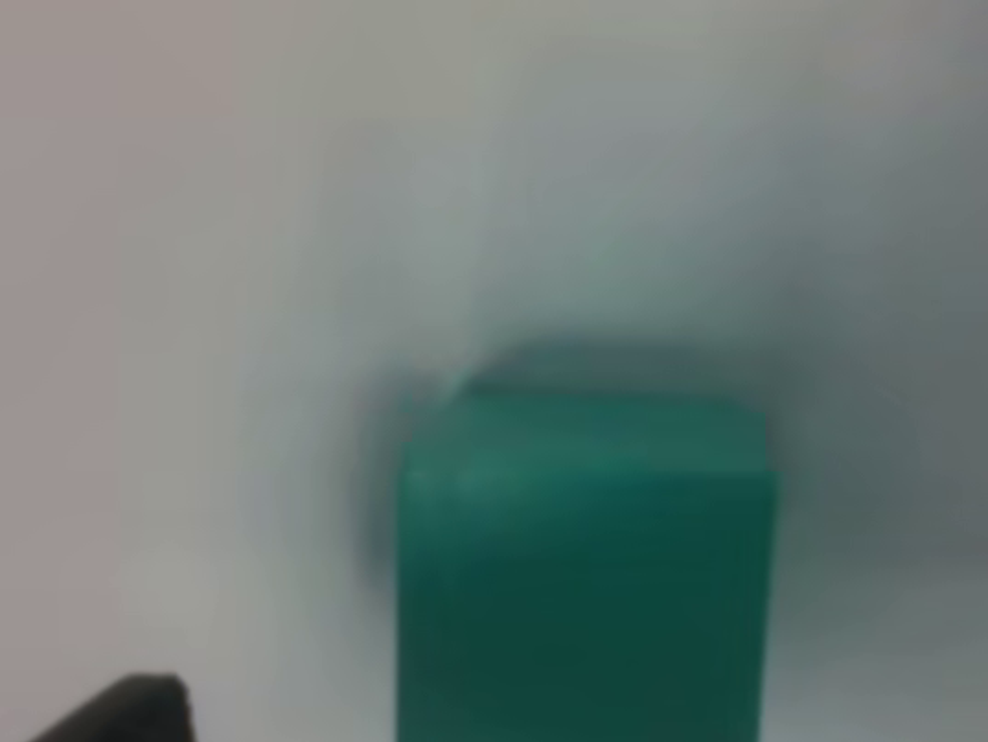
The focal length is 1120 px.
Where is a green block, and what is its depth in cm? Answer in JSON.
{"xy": [585, 533], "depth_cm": 12.1}
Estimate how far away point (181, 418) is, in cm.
14.9
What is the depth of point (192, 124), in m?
0.142
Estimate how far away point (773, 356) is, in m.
0.147
